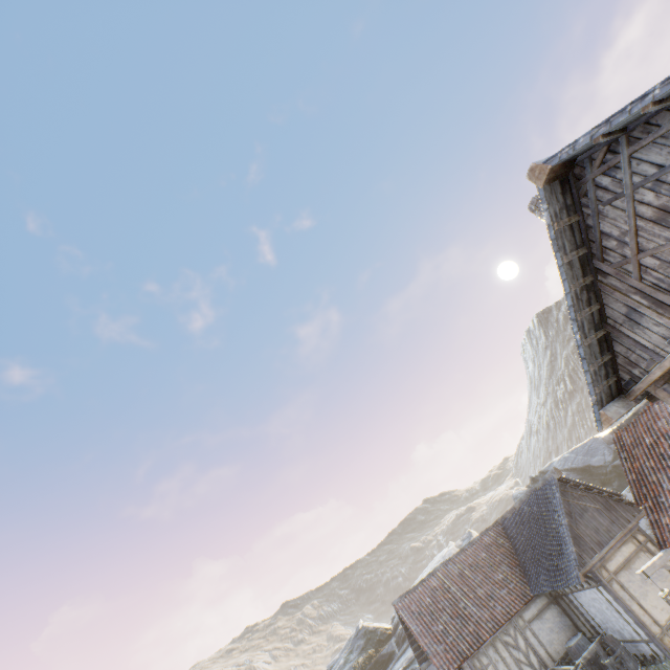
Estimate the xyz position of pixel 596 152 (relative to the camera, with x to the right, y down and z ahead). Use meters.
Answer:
(3.91, -2.73, 5.01)

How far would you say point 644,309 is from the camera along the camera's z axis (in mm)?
5234

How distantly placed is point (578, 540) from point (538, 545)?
7.91 feet

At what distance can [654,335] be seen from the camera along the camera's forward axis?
5277mm

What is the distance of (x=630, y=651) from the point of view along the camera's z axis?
1261 cm

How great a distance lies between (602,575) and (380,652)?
2705 centimetres

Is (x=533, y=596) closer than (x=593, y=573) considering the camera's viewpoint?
No

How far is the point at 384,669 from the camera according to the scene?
95.7 feet

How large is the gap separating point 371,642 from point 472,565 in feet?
72.4

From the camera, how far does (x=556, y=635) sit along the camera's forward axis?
14.5 metres

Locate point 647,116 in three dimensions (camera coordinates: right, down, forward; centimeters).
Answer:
(407, -284, 436)

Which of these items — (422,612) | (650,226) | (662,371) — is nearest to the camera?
(650,226)

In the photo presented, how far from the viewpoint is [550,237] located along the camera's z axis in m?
5.44

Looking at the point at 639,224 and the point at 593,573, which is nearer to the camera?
the point at 639,224

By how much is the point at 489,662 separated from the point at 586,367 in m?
15.7

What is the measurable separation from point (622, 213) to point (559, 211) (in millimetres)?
803

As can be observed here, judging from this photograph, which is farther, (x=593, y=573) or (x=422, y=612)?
(x=422, y=612)

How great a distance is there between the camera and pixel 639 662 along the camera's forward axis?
38.8 feet

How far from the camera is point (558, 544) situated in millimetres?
13758

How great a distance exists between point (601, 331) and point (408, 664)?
101 ft

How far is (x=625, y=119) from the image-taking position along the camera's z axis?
4160 millimetres

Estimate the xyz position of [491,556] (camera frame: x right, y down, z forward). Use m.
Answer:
(8.44, 11.94, 18.06)

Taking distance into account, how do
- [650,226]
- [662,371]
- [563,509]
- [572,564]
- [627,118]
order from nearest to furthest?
[627,118] → [650,226] → [662,371] → [572,564] → [563,509]
